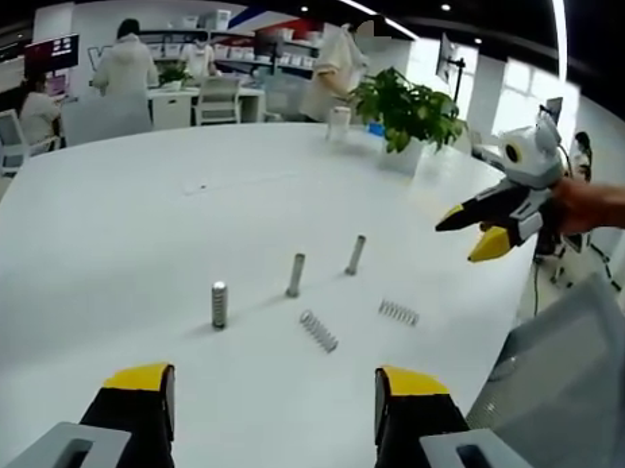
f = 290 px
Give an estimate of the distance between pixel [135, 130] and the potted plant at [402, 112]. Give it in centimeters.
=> 114.3cm.
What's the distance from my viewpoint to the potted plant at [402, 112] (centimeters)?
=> 79.4cm.
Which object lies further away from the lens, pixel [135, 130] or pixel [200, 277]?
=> Pixel [135, 130].
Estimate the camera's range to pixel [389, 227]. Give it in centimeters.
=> 55.2cm.
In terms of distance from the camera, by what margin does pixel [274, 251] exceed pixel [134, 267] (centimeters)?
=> 9.2cm.
